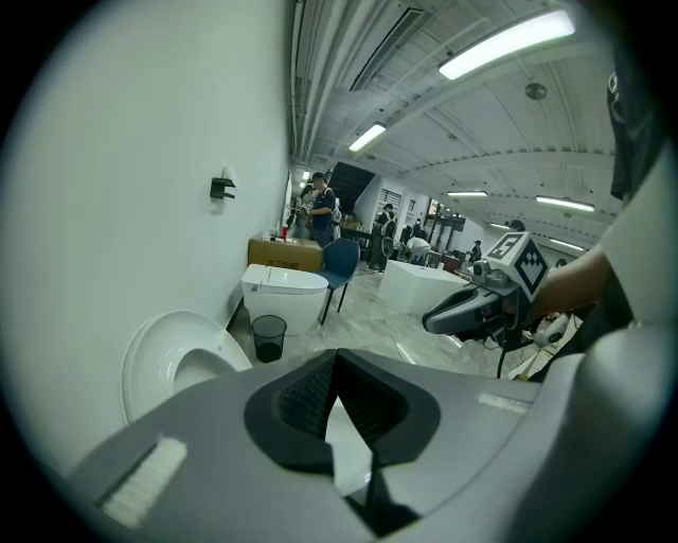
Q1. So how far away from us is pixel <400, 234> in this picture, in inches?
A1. 180.1in.

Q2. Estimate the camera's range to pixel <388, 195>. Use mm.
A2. 4359mm.

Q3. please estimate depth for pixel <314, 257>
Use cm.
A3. 175.2cm.

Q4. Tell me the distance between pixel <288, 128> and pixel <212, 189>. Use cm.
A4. 269.5cm.

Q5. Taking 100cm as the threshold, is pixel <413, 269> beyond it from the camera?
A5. Yep.

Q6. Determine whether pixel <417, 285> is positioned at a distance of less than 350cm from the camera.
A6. Yep.

